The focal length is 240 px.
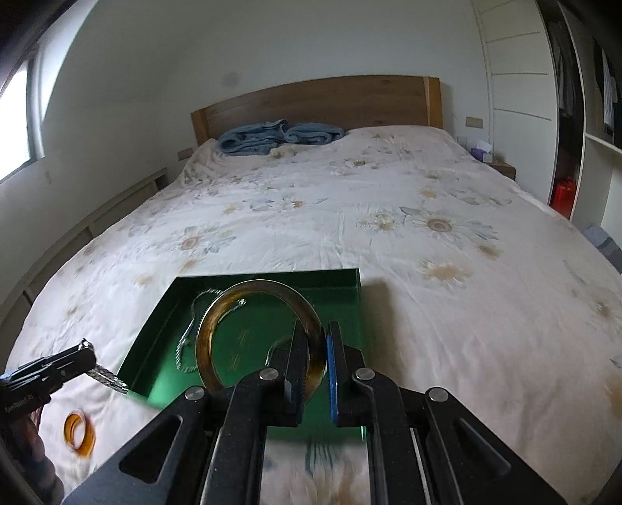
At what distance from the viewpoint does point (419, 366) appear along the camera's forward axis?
0.711ft

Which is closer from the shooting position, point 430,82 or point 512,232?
point 512,232

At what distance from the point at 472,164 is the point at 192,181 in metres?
1.42

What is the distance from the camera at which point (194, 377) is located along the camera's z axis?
238 millimetres

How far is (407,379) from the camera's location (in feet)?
0.68

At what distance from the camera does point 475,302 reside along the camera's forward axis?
0.27 metres

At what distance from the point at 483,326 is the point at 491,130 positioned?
6.494 feet

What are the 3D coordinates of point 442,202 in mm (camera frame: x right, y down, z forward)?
(312, -156, 525)

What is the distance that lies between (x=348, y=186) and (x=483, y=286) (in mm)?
496

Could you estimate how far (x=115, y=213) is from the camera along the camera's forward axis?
48.63 inches

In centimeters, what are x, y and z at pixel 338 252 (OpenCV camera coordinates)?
(3.8, -2.1, 40.7)

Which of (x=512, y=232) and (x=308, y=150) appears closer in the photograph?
(x=512, y=232)

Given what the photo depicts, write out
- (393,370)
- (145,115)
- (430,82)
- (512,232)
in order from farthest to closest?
(145,115), (430,82), (512,232), (393,370)

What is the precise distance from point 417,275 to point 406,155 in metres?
0.84

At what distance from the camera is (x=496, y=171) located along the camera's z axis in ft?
2.35

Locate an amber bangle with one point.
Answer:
(210,330)

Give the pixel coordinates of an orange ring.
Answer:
(80, 433)

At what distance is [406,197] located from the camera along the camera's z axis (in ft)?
1.86

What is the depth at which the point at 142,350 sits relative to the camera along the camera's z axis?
0.25 meters

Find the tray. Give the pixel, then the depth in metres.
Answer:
[156,350], 0.272 metres
